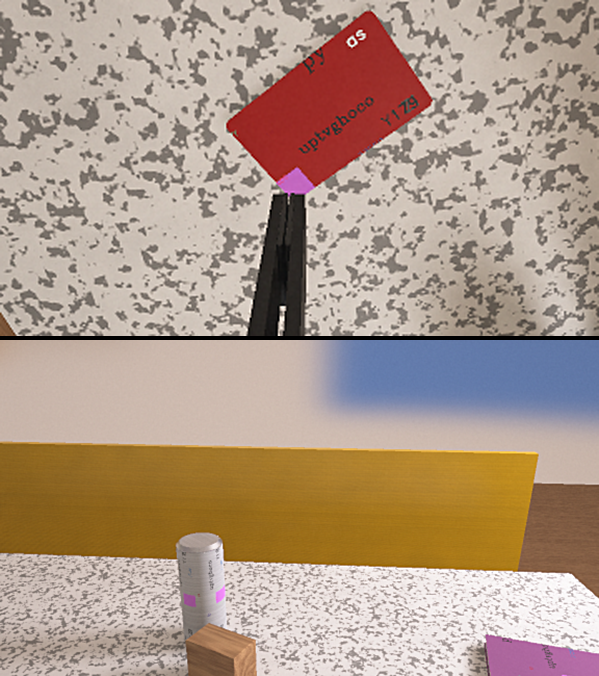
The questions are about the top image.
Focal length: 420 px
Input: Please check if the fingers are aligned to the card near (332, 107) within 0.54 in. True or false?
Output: false
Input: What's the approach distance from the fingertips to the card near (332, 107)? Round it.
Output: 6 cm
